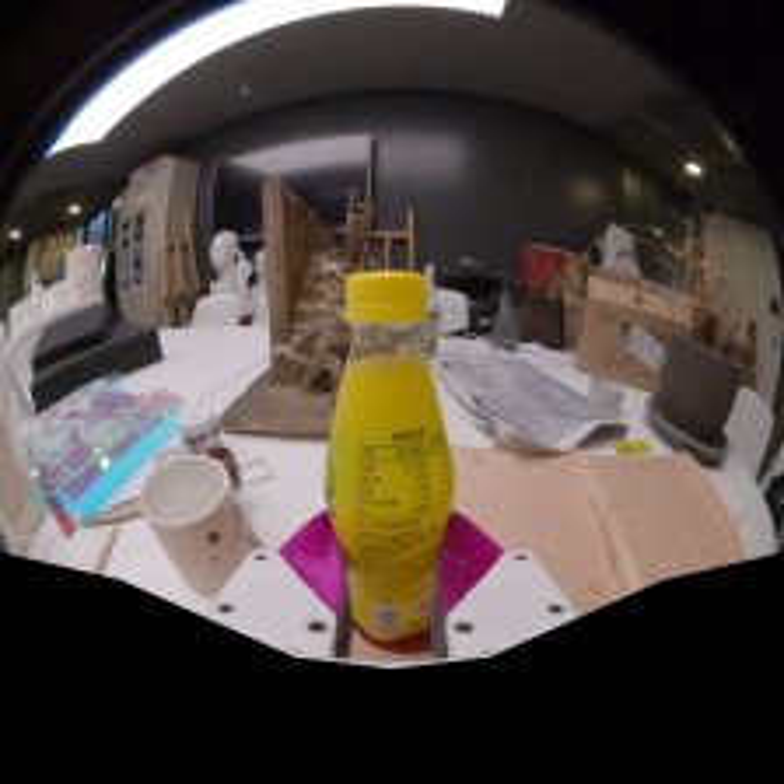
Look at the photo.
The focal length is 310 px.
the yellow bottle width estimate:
0.04 m
